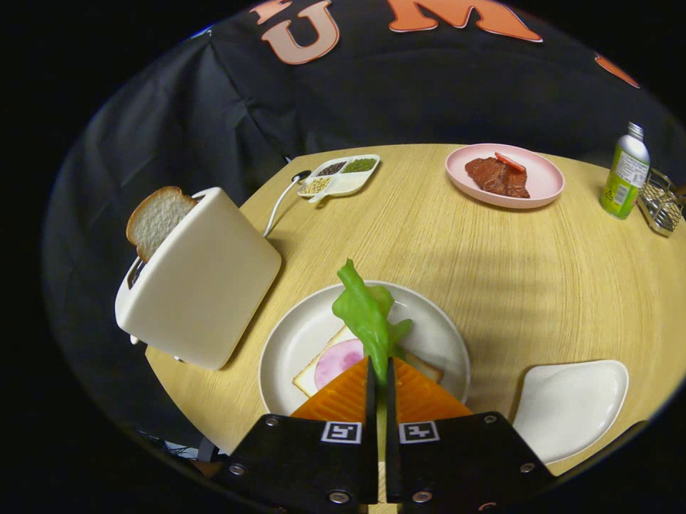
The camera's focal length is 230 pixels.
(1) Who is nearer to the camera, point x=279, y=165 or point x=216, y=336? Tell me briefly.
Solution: Out of point x=279, y=165 and point x=216, y=336, closest to the camera is point x=216, y=336.
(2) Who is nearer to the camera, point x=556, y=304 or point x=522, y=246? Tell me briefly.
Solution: Out of point x=556, y=304 and point x=522, y=246, closest to the camera is point x=556, y=304.
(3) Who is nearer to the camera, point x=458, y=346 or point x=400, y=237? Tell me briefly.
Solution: Out of point x=458, y=346 and point x=400, y=237, closest to the camera is point x=458, y=346.
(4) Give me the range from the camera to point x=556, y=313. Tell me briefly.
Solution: The camera sees point x=556, y=313 at a depth of 154 mm.
